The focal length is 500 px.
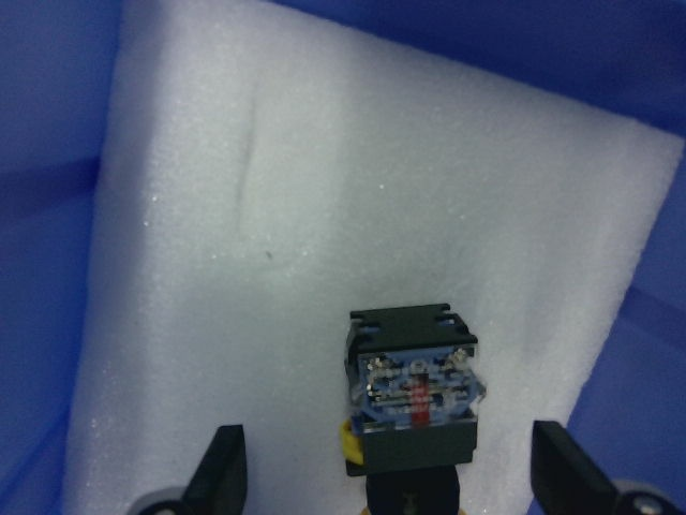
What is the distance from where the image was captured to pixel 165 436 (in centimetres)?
18.3

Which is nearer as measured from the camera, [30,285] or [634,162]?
[30,285]

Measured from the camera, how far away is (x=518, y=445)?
0.207 m

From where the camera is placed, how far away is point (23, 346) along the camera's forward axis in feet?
0.447

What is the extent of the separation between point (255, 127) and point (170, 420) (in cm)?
10.9

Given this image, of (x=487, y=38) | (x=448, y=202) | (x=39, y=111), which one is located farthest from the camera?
(x=448, y=202)

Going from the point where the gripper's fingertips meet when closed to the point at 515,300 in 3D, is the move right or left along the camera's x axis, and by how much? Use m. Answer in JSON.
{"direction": "right", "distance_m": 0.052}

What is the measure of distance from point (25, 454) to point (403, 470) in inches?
4.62

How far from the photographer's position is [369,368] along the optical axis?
15.5 centimetres

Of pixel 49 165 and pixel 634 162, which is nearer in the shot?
pixel 49 165

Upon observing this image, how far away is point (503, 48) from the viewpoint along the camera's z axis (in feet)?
0.506

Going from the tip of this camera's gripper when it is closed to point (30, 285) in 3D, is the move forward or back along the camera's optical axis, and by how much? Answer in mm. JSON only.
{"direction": "back", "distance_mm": 27}

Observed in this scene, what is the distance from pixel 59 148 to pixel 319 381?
0.372ft

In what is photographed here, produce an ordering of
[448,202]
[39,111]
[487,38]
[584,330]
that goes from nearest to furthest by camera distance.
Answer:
[39,111] < [487,38] < [448,202] < [584,330]

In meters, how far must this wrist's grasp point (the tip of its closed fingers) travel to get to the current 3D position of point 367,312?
0.042

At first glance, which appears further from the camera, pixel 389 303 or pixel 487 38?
pixel 389 303

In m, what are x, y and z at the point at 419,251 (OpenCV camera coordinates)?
(0.026, -0.003, 0.178)

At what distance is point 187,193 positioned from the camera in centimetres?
16.2

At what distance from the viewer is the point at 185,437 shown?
184 millimetres

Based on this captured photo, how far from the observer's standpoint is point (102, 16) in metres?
0.138

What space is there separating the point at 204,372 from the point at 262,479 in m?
0.051

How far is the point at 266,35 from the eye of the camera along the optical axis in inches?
5.99

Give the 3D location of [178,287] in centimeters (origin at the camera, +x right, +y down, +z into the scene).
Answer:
(-5.7, 0.9, 16.9)

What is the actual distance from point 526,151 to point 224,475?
0.140m

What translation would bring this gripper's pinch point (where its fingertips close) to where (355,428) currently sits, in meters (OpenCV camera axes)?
(-0.009, 0.000, 0.008)

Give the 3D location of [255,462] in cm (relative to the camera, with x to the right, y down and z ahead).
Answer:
(-3.5, 7.8, 19.1)

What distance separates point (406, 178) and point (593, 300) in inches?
3.53
